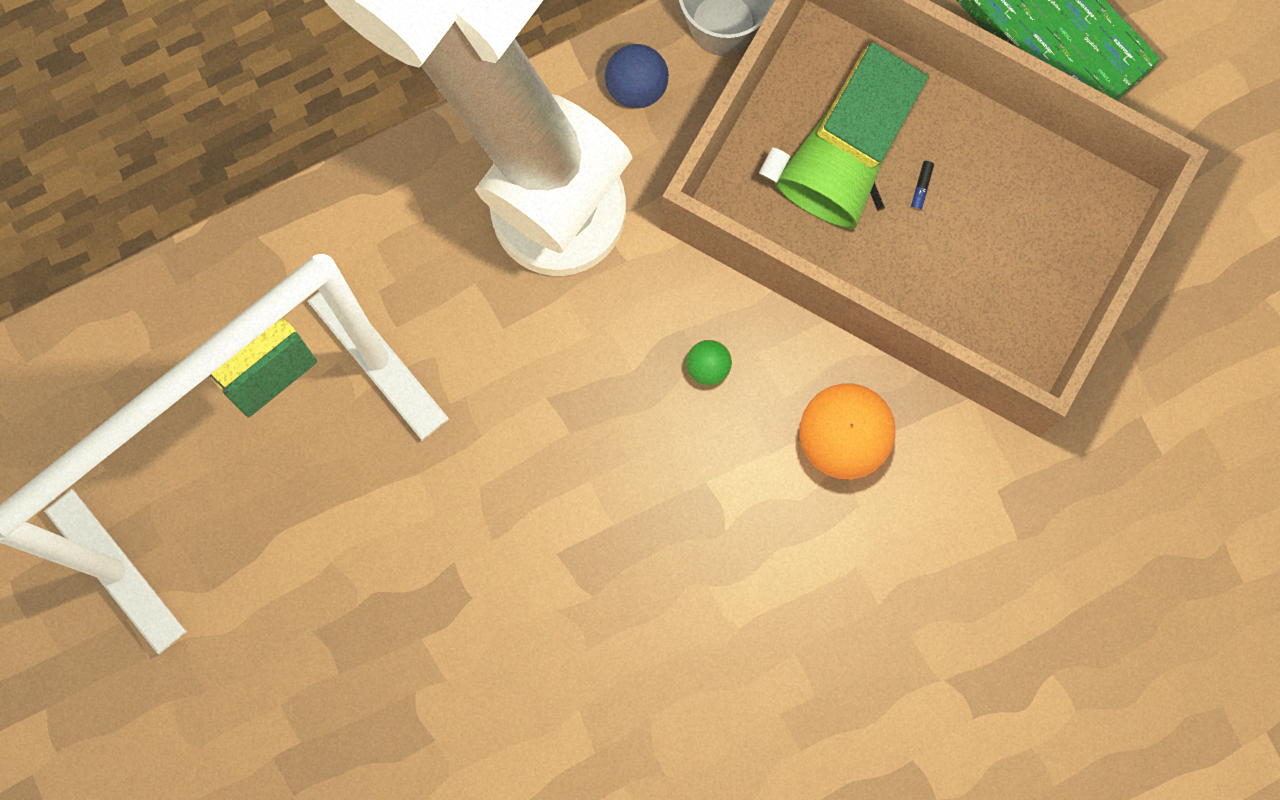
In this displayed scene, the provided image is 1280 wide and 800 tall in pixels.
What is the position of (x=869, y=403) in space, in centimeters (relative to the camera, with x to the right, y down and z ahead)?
(19.4, 0.3, 195.2)

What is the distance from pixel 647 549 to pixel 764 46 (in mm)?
443

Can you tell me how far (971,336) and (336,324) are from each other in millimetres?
558

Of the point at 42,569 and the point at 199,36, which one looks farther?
the point at 199,36

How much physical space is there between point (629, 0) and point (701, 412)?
1.17 meters

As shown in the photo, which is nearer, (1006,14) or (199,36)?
(1006,14)

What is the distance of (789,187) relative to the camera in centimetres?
202.9

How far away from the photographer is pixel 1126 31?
2039 mm

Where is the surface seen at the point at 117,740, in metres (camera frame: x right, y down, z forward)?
(-0.447, 0.291, 1.974)

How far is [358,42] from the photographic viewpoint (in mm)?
3047

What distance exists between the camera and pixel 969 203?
2.05 m

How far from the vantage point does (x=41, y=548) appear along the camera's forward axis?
1.71 m

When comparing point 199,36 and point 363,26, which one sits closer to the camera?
point 363,26

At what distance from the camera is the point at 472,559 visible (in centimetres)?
199.9

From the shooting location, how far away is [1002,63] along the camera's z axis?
1969mm

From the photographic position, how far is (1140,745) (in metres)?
1.98

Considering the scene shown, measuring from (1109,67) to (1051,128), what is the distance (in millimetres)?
73
